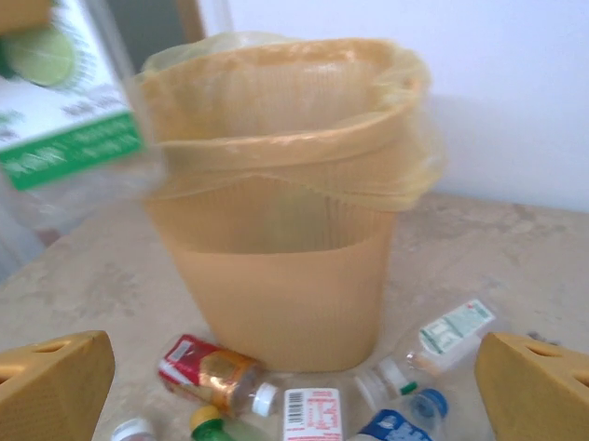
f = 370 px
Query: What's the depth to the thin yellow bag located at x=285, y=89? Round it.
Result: 17 in
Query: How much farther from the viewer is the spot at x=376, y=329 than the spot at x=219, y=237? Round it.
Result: 5 in
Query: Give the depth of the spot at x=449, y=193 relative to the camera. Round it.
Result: 26 in
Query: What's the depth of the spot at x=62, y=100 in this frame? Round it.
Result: 5 in
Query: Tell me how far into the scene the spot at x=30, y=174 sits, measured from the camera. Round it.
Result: 6 in
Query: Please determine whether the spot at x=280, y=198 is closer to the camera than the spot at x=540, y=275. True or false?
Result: true
